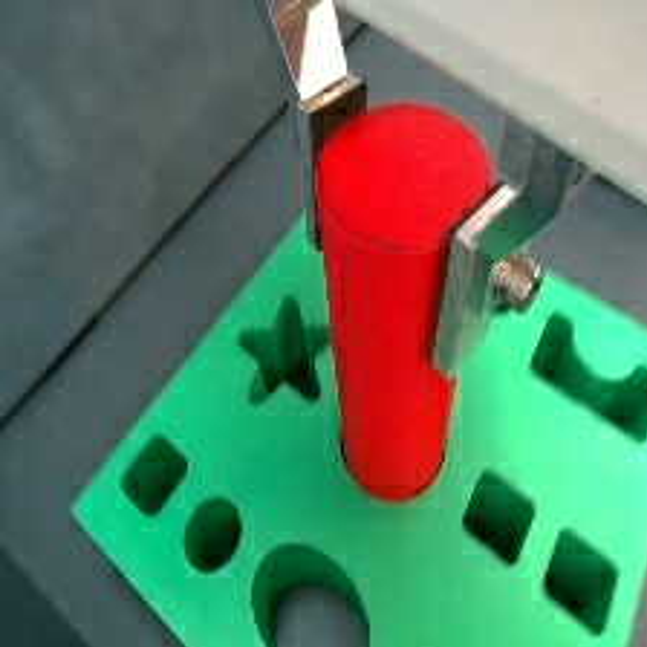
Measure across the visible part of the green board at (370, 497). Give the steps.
Real size ≈ 24.6 cm
Endpoints: (128, 438), (644, 564)
Size in pixels = sqrt((644 - 128)^2 + (564 - 438)^2) = 531 px
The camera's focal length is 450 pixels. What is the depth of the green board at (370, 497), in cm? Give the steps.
Depth = focal length * real size / size in pixels = 450 * 24.6 / 531 = 20.8 cm
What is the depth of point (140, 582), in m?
0.197
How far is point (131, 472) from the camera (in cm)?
22.3
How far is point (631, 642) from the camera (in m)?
0.229
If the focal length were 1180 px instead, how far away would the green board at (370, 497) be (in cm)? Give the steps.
Depth = focal length * real size / size in pixels = 1180 * 24.6 / 531 = 54.7 cm
